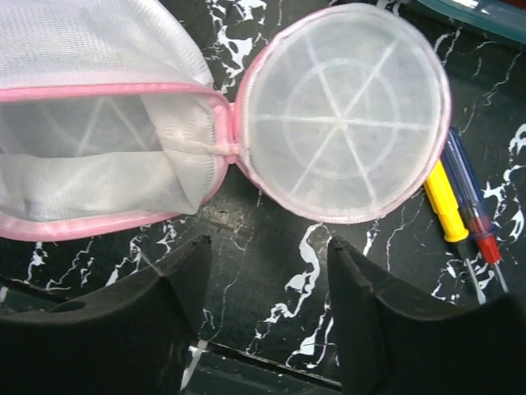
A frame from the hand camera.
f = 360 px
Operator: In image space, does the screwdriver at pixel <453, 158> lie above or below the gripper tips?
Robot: The screwdriver at pixel <453, 158> appears above the gripper tips in the frame.
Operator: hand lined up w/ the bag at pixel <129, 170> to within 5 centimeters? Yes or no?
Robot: No.
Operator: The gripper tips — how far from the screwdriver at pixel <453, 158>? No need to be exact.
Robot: Roughly 20 centimeters.
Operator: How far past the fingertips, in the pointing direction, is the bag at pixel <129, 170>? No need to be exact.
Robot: 10 centimeters or so.
